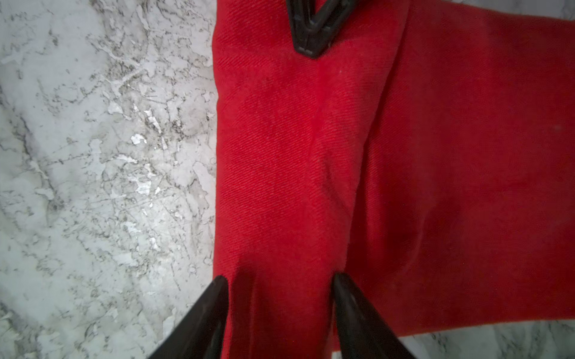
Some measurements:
> Is pixel (199,33) further back in the scene than pixel (371,202)?
yep
> Is pixel (238,22) further back in the scene than pixel (410,230)?
nope
> Is pixel (222,78) further back in the scene than pixel (86,73)?
nope
> What depth does the camera see pixel (118,143) at?
~6 inches
